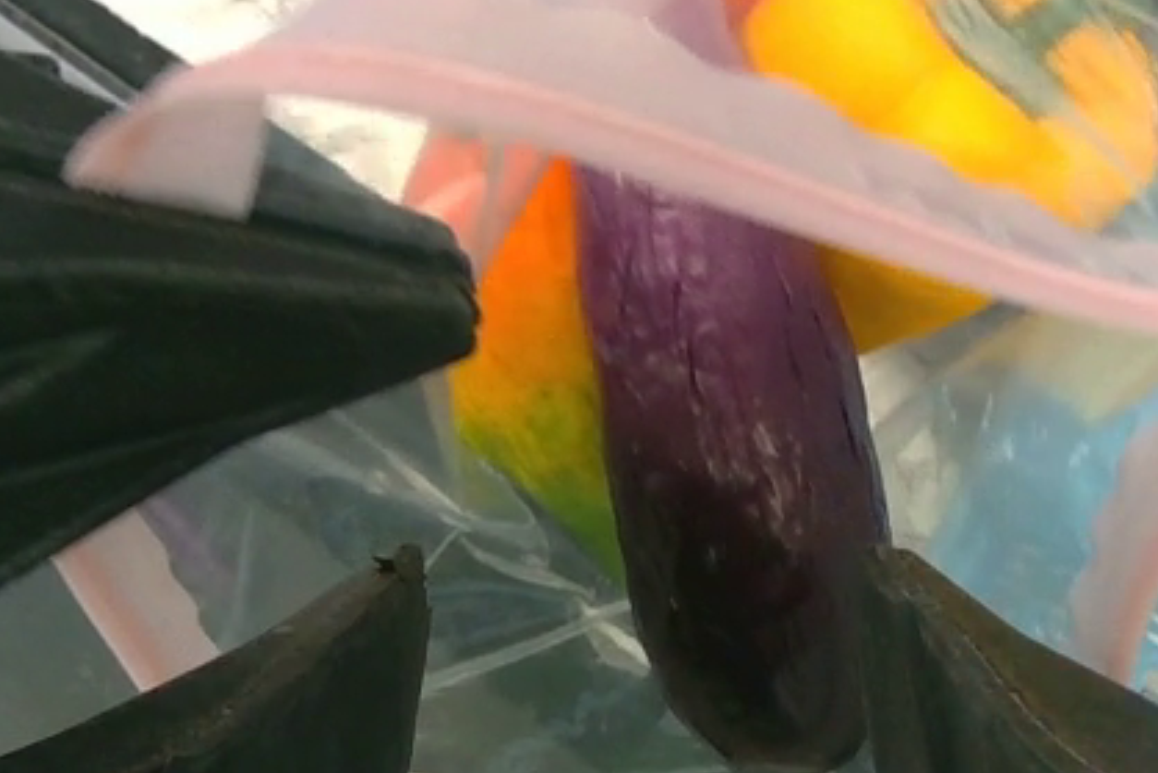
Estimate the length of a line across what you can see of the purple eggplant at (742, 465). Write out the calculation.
Real size: about 4.2 cm
Endpoints: (609, 487), (872, 444)
Size in pixels = sqrt((872 - 609)^2 + (487 - 444)^2) = 266 px
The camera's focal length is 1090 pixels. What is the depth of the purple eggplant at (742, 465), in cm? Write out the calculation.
Depth = focal length * real size / size in pixels = 1090 * 4.2 / 266 = 17.2 cm
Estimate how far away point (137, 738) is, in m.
0.085
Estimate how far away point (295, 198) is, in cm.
10.3
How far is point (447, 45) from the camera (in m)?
0.077
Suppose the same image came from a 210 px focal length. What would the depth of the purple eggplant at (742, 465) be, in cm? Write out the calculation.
Depth = focal length * real size / size in pixels = 210 * 4.2 / 266 = 3.3 cm
